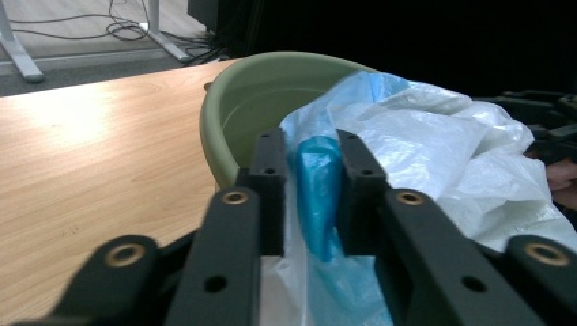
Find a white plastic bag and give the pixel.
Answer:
(436, 143)

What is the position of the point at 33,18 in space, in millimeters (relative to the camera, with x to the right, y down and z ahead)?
(-1442, -820, 1661)

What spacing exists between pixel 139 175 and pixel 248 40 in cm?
147.1

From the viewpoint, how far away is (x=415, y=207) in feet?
0.232

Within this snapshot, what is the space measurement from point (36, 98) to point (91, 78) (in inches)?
50.20

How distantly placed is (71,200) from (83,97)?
192mm

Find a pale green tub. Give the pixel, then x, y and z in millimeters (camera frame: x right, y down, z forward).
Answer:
(232,116), at (-39, -32, 204)

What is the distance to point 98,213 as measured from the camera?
30.3 cm

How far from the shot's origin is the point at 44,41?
60.70 inches

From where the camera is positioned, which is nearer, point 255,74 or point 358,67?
point 255,74

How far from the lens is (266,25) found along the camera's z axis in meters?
1.569

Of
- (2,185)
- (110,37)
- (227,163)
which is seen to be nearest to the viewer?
(227,163)

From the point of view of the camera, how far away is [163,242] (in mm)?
300

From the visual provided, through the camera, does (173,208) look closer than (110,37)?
Yes

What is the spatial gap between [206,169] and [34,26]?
6.349 ft

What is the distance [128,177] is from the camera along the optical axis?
346mm

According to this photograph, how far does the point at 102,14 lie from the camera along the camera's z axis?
1.937 meters

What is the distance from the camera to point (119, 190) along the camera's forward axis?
0.328 meters

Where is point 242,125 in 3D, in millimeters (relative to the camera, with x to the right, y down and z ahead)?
(-35, -29, 226)
